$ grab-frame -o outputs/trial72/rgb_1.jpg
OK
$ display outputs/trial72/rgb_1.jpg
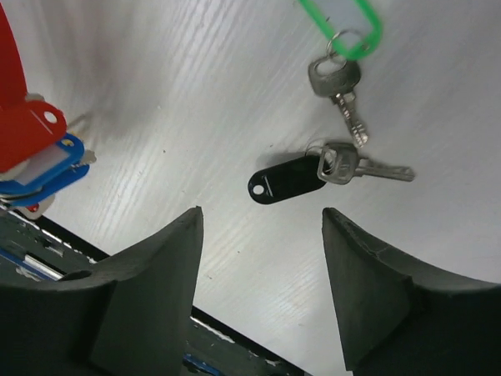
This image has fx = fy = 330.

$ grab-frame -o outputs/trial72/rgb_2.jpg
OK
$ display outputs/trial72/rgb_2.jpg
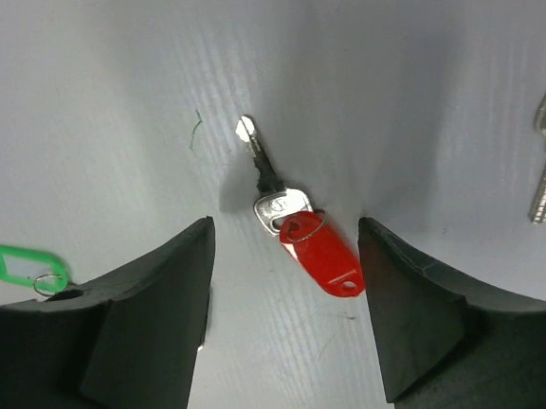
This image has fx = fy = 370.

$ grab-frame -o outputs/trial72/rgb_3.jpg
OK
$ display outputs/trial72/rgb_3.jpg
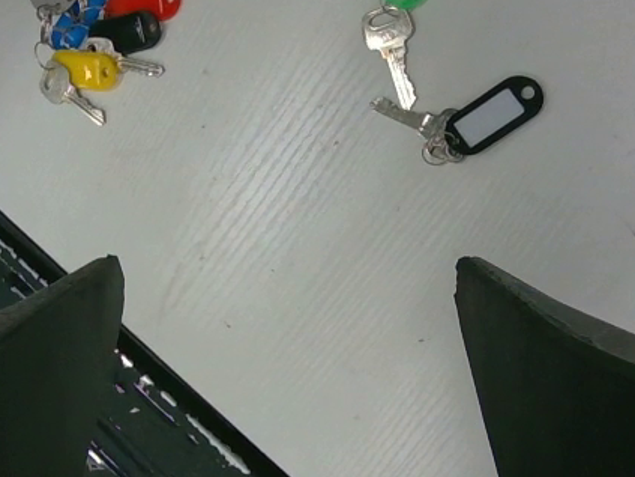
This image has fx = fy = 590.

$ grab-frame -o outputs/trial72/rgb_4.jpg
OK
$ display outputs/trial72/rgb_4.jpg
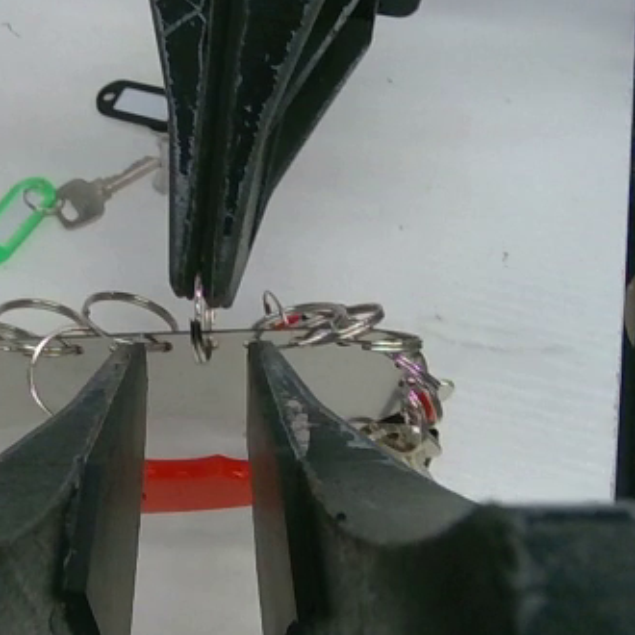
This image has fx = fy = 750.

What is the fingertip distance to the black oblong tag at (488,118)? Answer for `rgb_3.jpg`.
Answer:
~6.5 inches
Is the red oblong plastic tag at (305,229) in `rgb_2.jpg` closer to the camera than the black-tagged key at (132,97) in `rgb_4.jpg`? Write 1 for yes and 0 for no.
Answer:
1
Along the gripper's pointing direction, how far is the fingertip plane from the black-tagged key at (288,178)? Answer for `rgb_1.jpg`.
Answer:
~1.4 inches
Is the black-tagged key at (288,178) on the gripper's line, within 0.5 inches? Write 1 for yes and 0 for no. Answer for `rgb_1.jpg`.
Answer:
0
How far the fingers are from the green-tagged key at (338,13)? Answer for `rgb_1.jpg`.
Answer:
~3.8 inches
